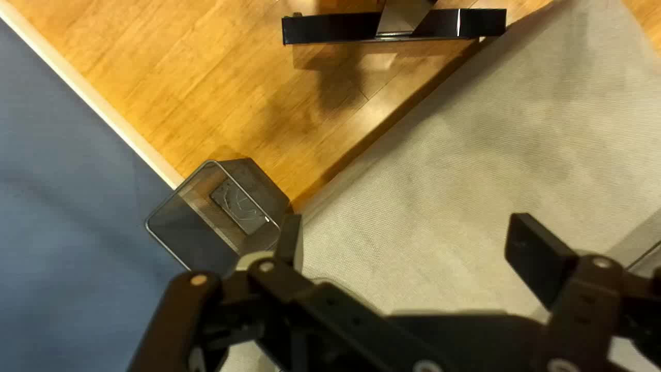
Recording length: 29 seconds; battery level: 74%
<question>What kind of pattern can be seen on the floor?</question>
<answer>Wood grain with plank lines</answer>
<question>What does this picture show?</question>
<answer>A black gripper is seen above a beige fabric surface, with a dark see-through container, a wooden floor, a black bar-shaped base and a blue surface also in view.</answer>
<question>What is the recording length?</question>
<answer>29 seconds</answer>
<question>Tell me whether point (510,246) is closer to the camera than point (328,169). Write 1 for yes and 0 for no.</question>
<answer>1</answer>
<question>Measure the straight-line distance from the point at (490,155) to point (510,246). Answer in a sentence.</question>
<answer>distance from the point at (490,155) to point (510,246) is roughly 67.7 centimetres</answer>
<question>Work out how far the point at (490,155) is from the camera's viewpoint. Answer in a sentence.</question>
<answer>The distance from the camera to the point at (490,155) is 78.3 centimetres.</answer>
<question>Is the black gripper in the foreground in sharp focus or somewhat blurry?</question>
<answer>The black gripper in the foreground looks somewhat blurry.</answer>
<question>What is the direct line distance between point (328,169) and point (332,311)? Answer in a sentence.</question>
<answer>As the crow flies, point (328,169) to point (332,311) is 122.0 centimetres.</answer>
